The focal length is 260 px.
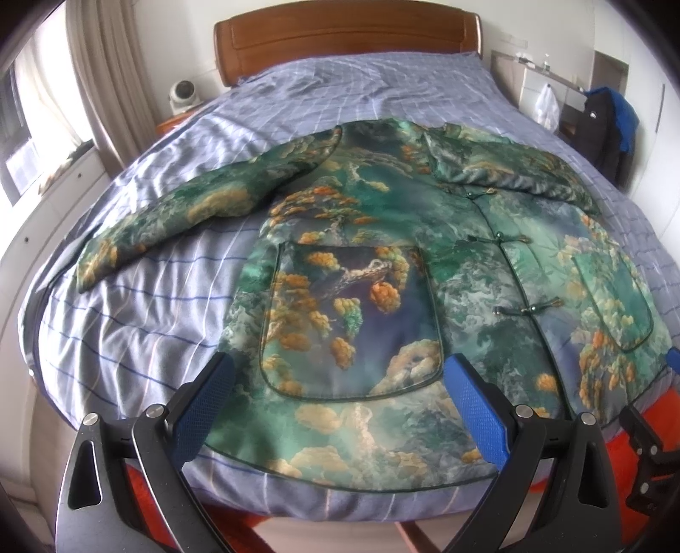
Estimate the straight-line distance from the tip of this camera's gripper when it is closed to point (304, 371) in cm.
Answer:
5.6

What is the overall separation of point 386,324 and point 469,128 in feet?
1.73

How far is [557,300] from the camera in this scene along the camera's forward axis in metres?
0.19

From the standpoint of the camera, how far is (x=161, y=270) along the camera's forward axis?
28.3cm

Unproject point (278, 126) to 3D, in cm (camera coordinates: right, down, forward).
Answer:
(-15.1, -40.0, 57.5)

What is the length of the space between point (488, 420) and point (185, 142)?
85.6cm

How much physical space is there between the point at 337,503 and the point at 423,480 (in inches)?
2.67

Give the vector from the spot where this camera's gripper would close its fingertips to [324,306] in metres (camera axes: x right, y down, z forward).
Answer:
(-0.010, -0.016, 0.074)

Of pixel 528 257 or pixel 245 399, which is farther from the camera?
pixel 528 257

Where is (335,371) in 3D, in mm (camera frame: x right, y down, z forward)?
(-1, 61, 173)

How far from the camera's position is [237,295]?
0.21 metres

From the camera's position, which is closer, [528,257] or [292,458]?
[292,458]

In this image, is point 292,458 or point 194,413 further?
point 292,458

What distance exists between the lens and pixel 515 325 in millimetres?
177

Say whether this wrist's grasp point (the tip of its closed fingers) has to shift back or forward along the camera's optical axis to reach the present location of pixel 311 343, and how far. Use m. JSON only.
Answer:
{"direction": "forward", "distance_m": 0.057}

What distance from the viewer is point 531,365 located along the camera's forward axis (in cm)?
15.1

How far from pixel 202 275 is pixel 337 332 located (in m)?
0.17

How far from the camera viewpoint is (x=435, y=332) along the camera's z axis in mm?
184

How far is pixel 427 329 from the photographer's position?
18.6cm

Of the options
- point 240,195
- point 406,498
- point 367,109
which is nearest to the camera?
point 406,498

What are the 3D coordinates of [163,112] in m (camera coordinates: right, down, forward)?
(-1.562, -1.526, 1.583)

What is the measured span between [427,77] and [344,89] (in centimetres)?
60.8

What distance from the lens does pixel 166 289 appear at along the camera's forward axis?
26.6cm

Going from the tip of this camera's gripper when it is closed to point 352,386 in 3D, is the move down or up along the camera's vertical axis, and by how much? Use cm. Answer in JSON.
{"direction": "down", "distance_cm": 3.4}

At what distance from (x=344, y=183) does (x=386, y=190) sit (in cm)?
5.6

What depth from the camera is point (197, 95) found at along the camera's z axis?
5.001 feet

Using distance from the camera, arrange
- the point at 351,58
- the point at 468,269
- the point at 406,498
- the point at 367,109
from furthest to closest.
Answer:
the point at 351,58 → the point at 367,109 → the point at 468,269 → the point at 406,498
